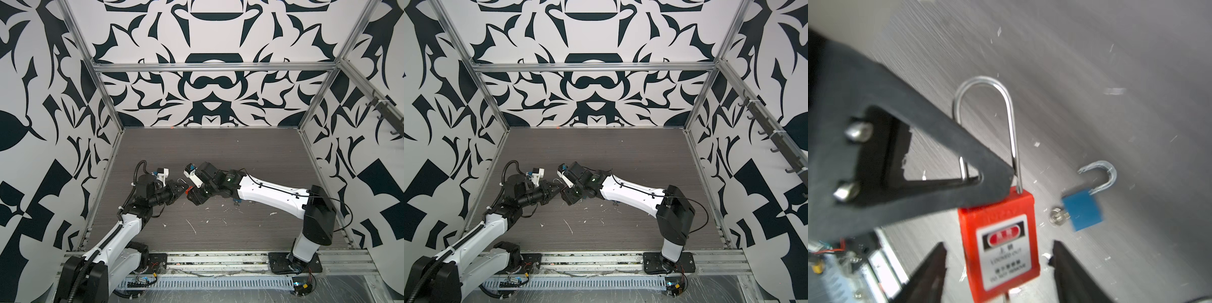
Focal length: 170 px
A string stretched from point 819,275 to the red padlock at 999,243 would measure 0.385 meters.
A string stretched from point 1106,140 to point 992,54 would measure 0.200 meters.
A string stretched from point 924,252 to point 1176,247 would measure 0.315 meters.
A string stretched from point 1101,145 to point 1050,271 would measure 0.161 meters.
